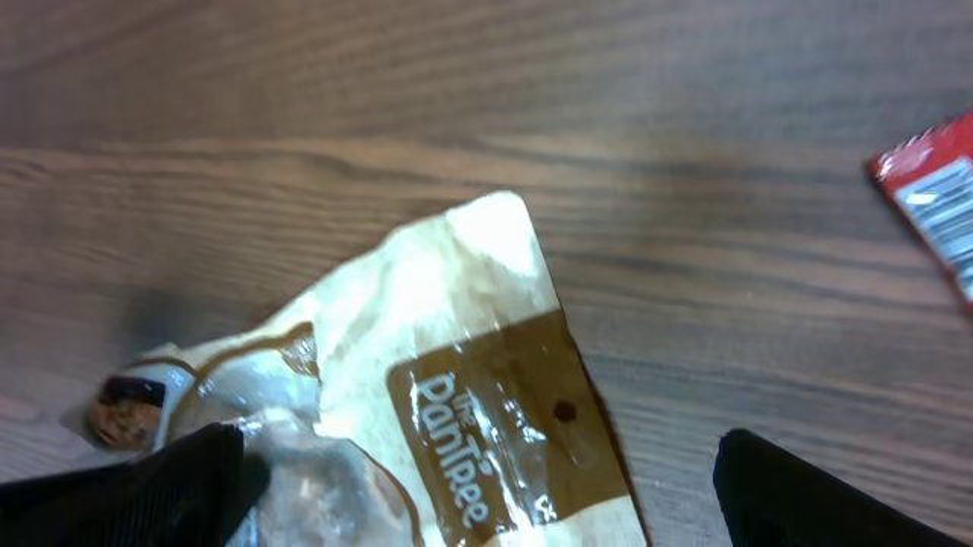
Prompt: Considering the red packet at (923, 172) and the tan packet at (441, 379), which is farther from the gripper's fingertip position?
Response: the red packet

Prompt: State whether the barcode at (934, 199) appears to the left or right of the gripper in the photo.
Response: right

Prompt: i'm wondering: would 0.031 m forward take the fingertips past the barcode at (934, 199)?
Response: no

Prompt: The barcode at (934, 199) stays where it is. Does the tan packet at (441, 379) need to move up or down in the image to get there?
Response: up

